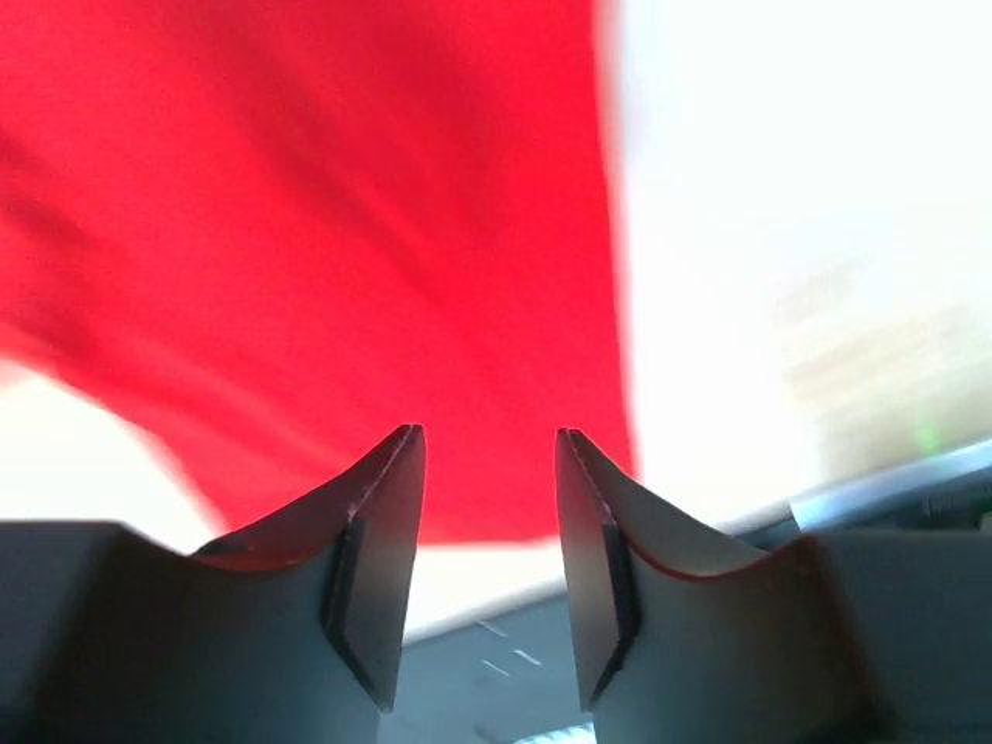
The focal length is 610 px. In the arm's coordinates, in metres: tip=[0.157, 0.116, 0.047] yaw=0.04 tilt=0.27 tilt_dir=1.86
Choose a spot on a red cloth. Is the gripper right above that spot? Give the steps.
Red cloth: at (304, 225)
Where the gripper would land: (497, 360)
Error right in the image ≈ -0.049 m
Error up in the image ≈ 0.042 m
Image right, in the arm's axes = (cos(yaw), sin(yaw)) = (cos(0.04), sin(0.04)) = (0.999, 0.040)
Image up, in the arm's axes = (-sin(yaw), cos(yaw)) = (-0.040, 0.999)
Move = error right · image right + error up · image up = -0.049 · (0.999, 0.040) + 0.042 · (-0.040, 0.999) = (-0.051, 0.040) m
Target = tip + move = (0.157, 0.116) + (-0.051, 0.040) = (0.106, 0.156) m
Length of the move = √((-0.051)² + 0.040²) = 0.065 m
Lined up (within 0.02 m)? 0.065 ≥ 0.02, so no
